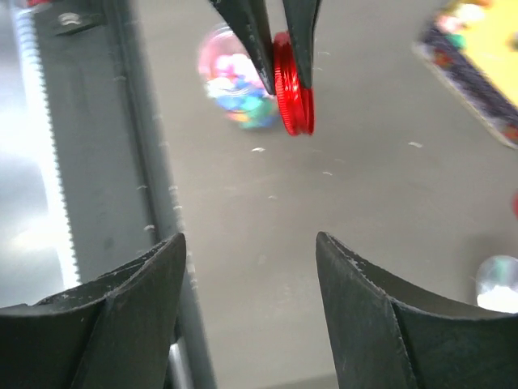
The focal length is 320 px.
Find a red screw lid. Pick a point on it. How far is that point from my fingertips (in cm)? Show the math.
Where the fingertips would meet: pixel (251, 240), depth ≈ 14.9 cm
Red screw lid: pixel (294, 97), depth ≈ 17.2 cm
Forward = object depth − fingertip depth = 17.2 − 14.9 = 2.3 cm
Right of the fingertips ≈ 2.3 cm
Down from the fingertips ≈ -7.4 cm
Straight-line distance = √(forward² + right² + down²) = √(2.3² + 2.3² + (-7.4)²) = 8.1 cm
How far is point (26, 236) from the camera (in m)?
0.436
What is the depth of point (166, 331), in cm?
11.5
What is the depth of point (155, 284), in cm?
10.2
